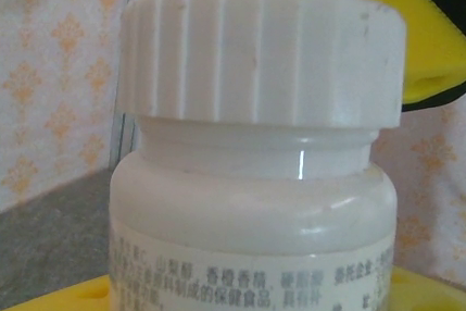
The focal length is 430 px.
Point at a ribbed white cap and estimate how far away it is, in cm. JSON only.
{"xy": [264, 54], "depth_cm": 5.4}
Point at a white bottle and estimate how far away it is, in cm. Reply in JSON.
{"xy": [252, 209], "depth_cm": 5.5}
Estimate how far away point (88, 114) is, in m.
0.662
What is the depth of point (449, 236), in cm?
60.2
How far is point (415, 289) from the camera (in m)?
0.080
